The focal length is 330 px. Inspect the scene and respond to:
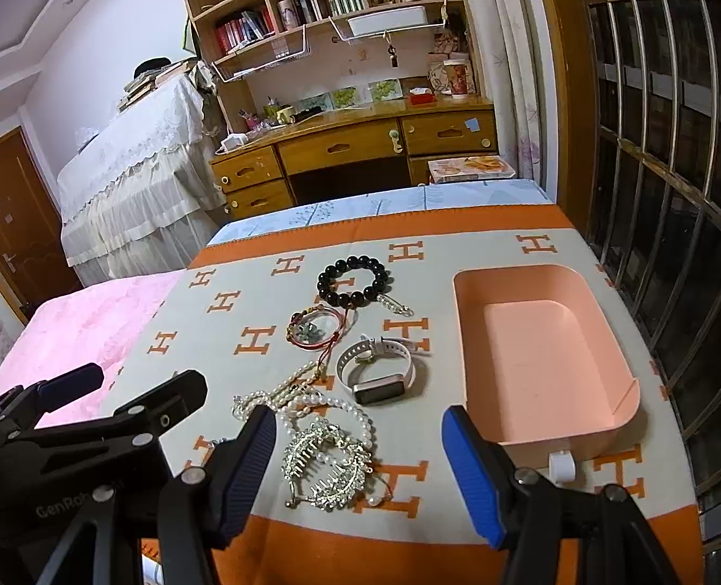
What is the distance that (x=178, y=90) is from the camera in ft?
3.837

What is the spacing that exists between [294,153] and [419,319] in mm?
1109

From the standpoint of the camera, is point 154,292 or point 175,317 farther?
point 154,292

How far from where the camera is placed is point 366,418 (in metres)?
0.254

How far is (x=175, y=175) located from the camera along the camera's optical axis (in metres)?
1.258

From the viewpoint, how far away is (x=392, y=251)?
438 mm

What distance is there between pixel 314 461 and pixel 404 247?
298mm

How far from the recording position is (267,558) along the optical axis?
0.566ft

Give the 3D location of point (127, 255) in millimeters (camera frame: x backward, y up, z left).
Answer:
(-1536, 248, 1331)

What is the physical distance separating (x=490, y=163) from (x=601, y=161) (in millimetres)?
356

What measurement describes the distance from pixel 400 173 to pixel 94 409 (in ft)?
4.130

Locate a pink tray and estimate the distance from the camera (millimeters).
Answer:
(545,358), 252 millimeters

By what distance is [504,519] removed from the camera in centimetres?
5.9

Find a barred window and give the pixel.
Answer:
[680, 170]

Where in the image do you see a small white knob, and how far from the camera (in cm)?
[562, 465], 15.5 cm

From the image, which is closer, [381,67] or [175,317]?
[175,317]

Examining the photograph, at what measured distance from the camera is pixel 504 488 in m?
0.067

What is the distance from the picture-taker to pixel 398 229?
0.482 m

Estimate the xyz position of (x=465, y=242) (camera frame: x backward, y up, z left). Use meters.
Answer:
(-0.417, 0.068, -0.139)

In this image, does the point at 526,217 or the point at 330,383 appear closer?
the point at 330,383
